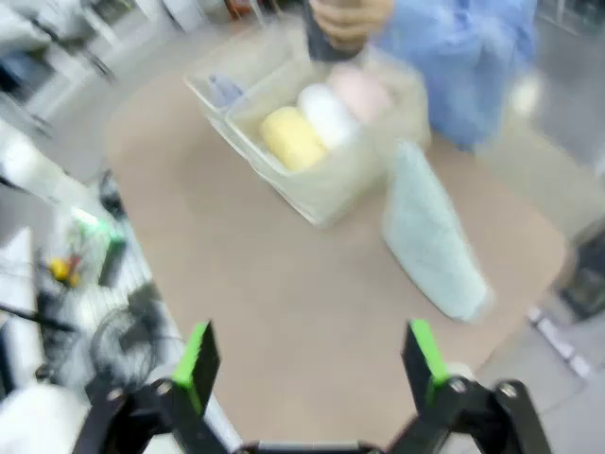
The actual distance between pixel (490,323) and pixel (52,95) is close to 467 cm.
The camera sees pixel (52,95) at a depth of 315 cm.
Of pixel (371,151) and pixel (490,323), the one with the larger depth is pixel (371,151).
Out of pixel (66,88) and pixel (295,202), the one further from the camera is pixel (66,88).
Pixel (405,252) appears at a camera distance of 46 cm.
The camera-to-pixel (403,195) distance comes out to 40 cm.
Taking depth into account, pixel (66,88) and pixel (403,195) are 449 cm apart.
